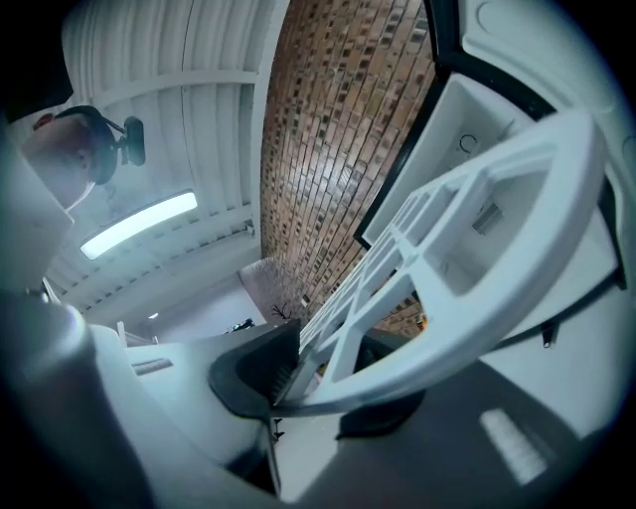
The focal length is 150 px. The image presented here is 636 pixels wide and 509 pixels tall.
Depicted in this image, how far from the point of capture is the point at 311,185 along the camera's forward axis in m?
0.902

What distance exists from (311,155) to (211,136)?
1.136 metres

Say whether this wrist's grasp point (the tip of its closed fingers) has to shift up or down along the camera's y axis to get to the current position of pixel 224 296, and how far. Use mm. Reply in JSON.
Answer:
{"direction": "down", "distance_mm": 1820}

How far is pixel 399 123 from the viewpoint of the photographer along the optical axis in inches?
16.78

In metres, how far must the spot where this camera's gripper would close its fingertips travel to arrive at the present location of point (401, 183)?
0.291

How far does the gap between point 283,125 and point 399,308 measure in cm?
137.3

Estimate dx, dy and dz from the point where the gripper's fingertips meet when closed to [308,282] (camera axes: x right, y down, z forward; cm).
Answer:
(-8.2, 28.2, 134.8)

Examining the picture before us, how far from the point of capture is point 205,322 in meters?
4.369

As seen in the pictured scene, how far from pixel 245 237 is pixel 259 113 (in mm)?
1644

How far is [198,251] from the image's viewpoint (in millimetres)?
1811

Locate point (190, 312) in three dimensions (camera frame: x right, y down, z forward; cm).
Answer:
(-464.0, 233.6, 429.6)

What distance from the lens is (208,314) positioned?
456.5 centimetres

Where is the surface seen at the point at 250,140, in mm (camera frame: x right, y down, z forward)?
(-650, -1055, 1219)

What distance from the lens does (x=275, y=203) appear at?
130.9 cm

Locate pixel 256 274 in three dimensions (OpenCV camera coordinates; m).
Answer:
(-1.304, 0.563, 3.085)

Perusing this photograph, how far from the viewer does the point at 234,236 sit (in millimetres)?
2116

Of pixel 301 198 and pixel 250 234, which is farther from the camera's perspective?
pixel 250 234

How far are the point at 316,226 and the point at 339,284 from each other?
18.25 inches

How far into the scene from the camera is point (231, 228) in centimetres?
201.9

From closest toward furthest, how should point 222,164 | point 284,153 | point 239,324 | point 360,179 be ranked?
point 360,179 < point 284,153 < point 222,164 < point 239,324

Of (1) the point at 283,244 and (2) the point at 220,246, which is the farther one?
(2) the point at 220,246

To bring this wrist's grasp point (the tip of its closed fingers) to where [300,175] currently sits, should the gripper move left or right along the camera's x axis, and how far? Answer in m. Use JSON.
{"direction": "left", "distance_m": 0.105}

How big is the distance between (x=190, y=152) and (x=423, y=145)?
176.4cm

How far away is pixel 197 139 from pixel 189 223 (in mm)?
985

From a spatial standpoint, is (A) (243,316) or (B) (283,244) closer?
(B) (283,244)

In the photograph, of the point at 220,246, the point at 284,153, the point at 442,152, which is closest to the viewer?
the point at 442,152

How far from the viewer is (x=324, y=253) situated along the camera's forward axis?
108.1 cm
